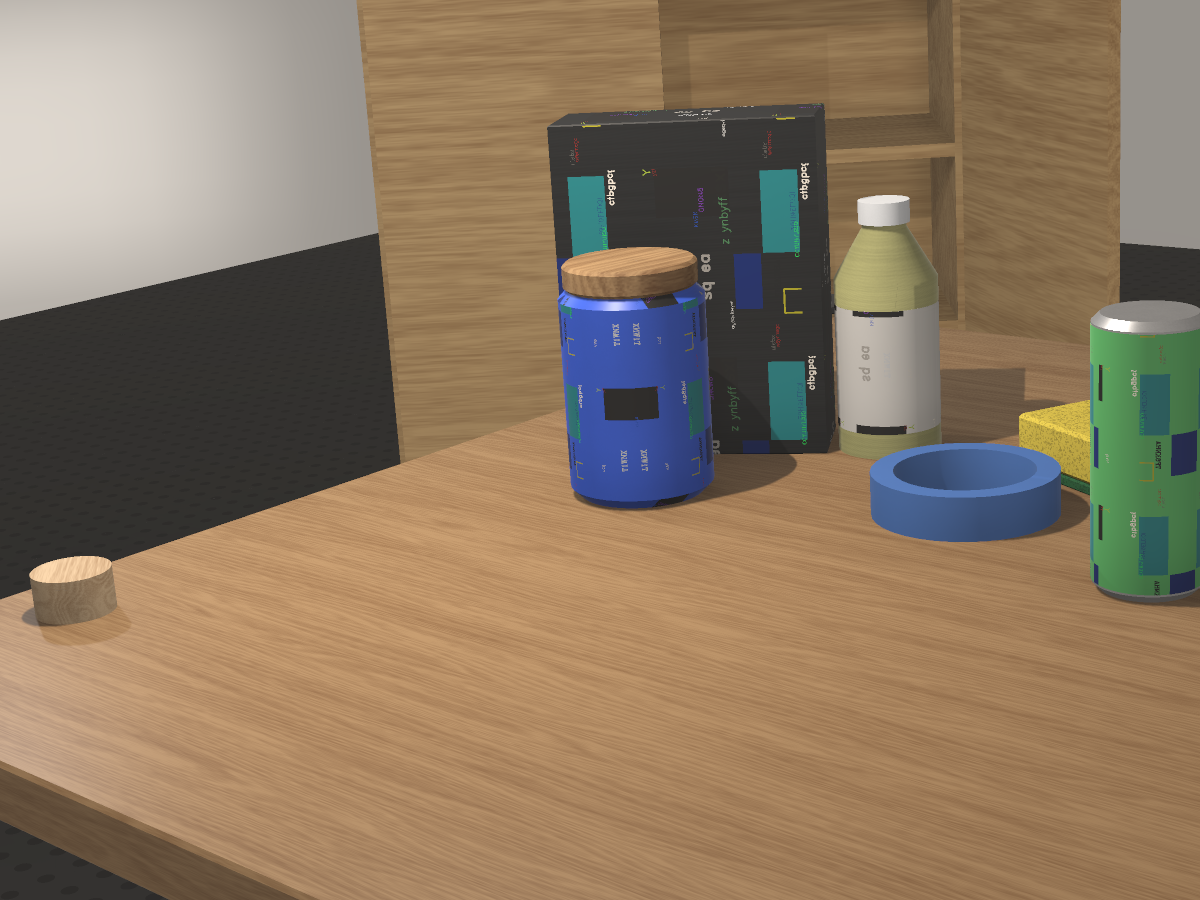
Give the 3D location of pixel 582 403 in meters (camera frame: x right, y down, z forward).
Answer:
(-0.010, -0.026, 1.149)

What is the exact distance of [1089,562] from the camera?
3.363ft

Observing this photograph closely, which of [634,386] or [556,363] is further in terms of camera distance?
[556,363]

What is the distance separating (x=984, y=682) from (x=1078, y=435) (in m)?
0.278

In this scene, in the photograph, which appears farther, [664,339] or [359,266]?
[359,266]

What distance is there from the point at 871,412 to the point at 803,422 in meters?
0.044

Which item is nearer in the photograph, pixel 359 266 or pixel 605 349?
pixel 605 349

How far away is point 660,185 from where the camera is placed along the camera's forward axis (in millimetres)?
1210

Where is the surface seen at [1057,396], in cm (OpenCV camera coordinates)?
(29.3, -3.4, 132.7)

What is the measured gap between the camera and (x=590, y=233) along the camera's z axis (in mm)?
1227

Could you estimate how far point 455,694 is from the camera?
91.5 cm

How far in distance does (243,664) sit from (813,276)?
427 millimetres

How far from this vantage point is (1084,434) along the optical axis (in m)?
1.125

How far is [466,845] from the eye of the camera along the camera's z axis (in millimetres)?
773

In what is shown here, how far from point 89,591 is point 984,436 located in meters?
0.538

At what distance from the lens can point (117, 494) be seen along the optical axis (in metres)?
4.180

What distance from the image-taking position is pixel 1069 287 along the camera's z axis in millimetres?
2137
